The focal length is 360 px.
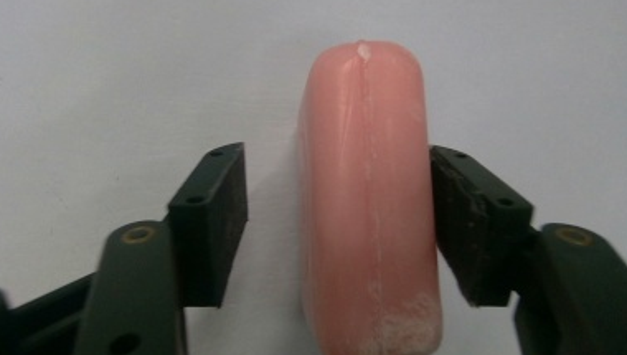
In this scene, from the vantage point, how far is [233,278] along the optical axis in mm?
125

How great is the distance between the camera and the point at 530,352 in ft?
0.231

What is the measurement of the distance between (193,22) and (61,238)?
0.092 metres

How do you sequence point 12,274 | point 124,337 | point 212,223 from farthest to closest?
1. point 12,274
2. point 212,223
3. point 124,337

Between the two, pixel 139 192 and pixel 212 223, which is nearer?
pixel 212 223

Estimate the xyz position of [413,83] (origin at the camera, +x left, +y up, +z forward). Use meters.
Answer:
(-0.024, 0.023, 0.088)

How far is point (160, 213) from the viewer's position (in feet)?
0.414

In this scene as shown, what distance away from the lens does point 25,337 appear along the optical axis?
62mm

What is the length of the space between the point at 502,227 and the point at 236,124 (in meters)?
0.096

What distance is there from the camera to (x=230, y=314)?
123mm

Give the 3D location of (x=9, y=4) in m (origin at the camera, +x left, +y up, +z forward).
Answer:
(0.113, 0.065, 0.133)

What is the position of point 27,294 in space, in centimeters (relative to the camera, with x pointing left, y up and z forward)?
(9.6, -3.9, 11.8)

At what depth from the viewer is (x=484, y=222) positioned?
72 mm

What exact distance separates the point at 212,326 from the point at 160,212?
0.043 m

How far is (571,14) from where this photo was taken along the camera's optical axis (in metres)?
0.157

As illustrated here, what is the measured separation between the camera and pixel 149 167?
12.8 centimetres

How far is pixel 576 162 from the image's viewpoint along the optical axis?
0.477ft

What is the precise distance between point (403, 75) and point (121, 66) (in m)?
0.106

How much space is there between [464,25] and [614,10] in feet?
0.236

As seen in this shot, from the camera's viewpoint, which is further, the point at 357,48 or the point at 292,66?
the point at 292,66

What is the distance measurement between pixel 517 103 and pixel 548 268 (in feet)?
0.338

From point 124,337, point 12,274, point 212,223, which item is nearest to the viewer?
point 124,337
